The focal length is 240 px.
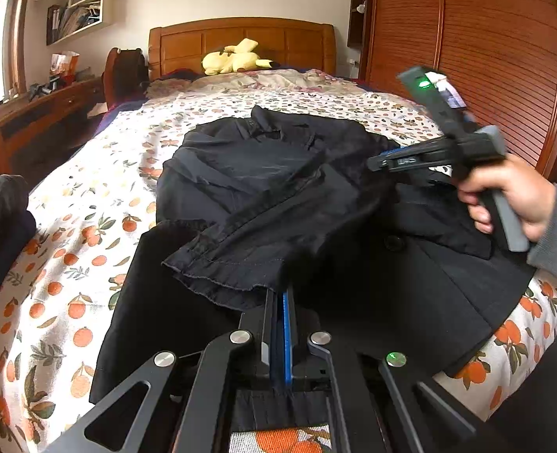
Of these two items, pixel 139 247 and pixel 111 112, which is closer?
pixel 139 247

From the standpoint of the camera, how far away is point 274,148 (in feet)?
1.409

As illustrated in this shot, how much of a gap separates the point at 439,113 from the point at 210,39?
194.0cm

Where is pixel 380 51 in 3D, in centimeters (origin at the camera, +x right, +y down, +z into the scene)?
(71.4, -123.1, 125.4)

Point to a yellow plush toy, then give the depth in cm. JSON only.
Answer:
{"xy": [235, 60], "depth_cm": 139.1}

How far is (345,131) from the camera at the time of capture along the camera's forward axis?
1.714ft

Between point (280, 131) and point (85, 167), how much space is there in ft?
1.572

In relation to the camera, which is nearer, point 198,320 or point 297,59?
point 198,320

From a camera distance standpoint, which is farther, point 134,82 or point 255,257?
point 134,82

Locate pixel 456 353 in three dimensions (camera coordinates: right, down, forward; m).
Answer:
(0.135, 0.097, 0.127)

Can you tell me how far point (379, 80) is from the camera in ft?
4.483

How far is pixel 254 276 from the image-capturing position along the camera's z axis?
137mm

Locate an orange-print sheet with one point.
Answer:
(66, 240)

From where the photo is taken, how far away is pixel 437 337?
0.145 meters

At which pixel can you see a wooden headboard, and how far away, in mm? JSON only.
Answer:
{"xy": [242, 33], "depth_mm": 1430}

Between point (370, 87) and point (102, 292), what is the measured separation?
1.841 m

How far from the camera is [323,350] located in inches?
2.71

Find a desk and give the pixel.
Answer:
(27,122)

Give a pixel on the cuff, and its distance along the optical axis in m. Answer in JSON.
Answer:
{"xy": [219, 275], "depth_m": 0.150}

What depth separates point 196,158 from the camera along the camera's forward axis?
0.354 metres

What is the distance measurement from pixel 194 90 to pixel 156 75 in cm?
62.1

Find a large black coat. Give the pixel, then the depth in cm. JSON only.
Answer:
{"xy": [266, 170], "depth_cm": 36.1}

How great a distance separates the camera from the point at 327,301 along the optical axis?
0.187 metres
